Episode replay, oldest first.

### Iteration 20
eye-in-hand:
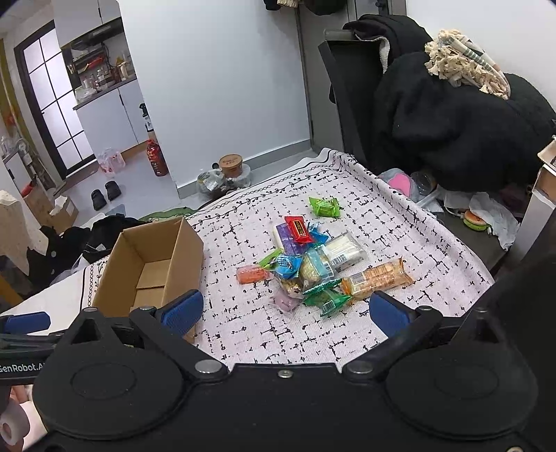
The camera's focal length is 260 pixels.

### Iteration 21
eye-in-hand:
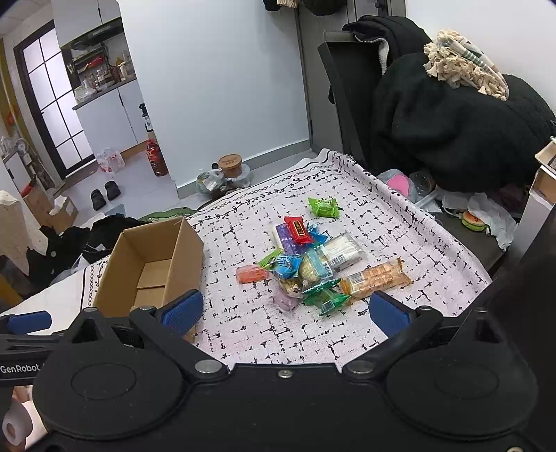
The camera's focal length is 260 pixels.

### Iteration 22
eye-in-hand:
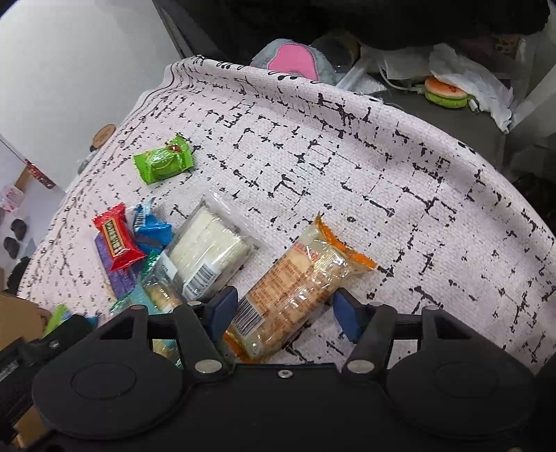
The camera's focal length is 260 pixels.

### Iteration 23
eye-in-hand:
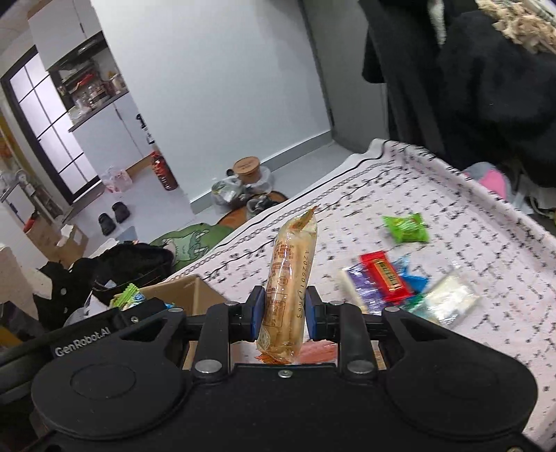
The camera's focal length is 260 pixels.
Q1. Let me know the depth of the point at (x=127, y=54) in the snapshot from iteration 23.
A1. 77.3 cm

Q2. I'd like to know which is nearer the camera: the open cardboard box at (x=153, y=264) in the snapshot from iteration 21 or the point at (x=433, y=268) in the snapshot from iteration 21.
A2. the point at (x=433, y=268) in the snapshot from iteration 21

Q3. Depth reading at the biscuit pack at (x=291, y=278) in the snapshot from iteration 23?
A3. 12.5 cm

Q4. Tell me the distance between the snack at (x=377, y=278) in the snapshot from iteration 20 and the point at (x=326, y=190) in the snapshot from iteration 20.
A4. 26.0 cm

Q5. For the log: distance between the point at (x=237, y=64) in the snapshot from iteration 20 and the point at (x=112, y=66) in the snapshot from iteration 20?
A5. 177.8 cm

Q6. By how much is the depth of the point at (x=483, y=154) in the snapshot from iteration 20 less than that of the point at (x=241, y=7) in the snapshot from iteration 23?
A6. 51.0 cm

